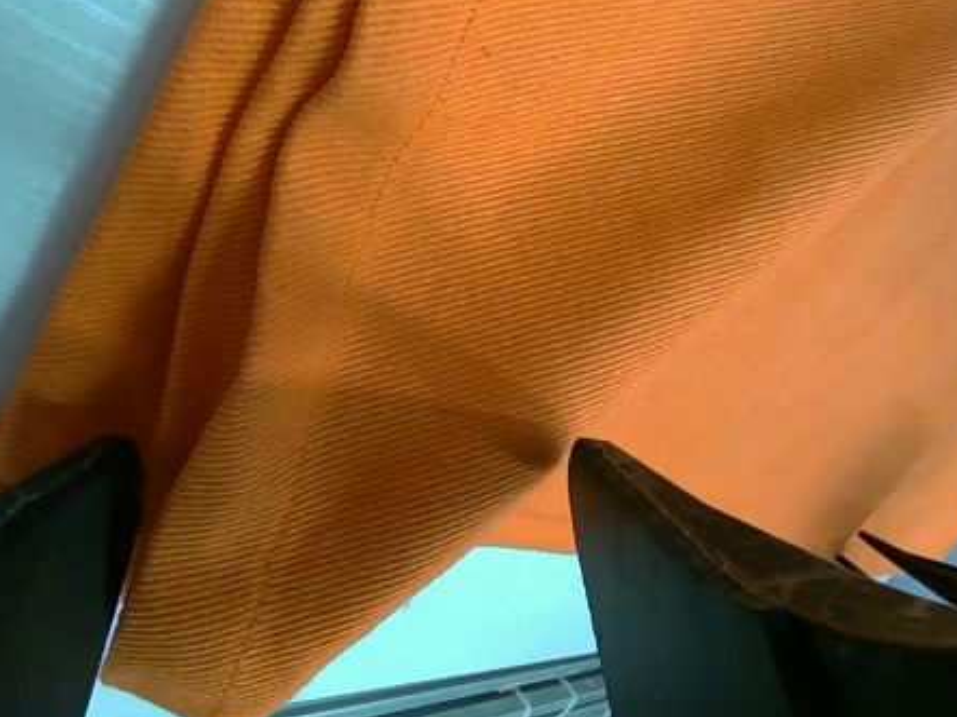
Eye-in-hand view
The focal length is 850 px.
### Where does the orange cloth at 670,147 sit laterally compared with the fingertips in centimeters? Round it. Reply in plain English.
Best guess: 6 centimeters right.

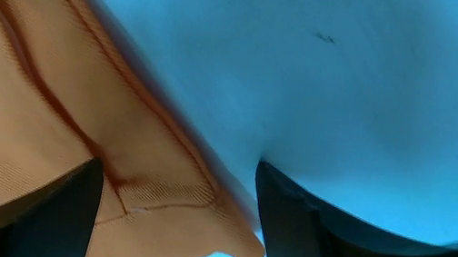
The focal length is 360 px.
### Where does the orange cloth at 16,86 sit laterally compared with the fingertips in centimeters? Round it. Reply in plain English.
Best guess: 6 centimeters left.

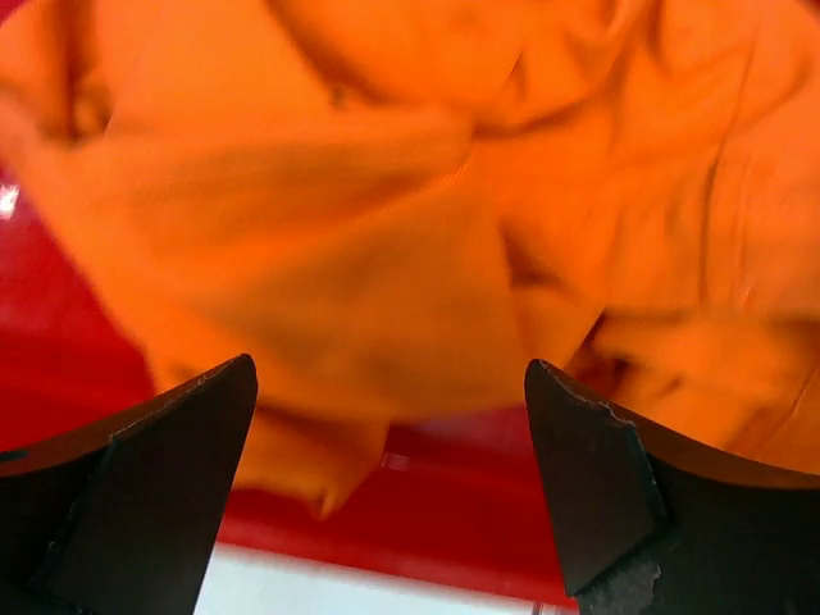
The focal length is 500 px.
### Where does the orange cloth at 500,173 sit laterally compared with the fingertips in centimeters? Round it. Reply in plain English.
Best guess: 5 centimeters right.

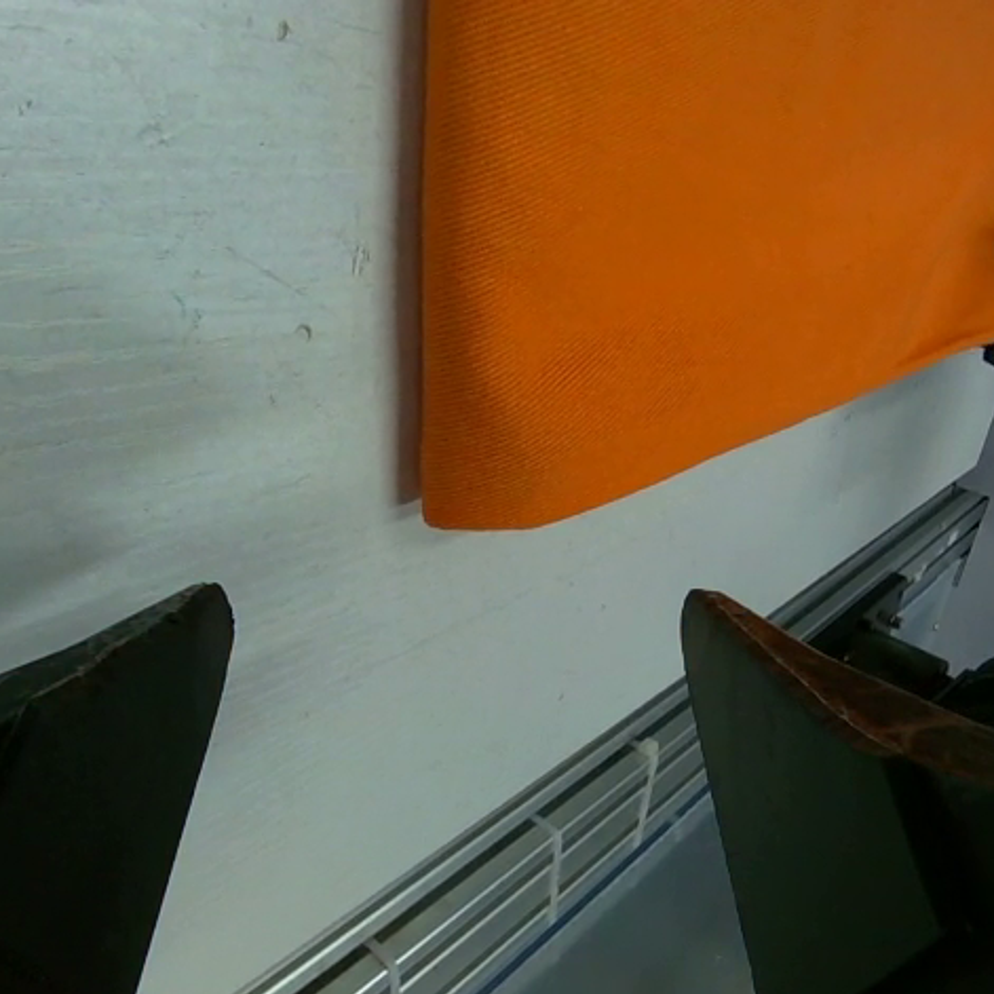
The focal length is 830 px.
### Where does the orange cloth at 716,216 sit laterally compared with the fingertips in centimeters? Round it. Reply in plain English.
Best guess: 7 centimeters right.

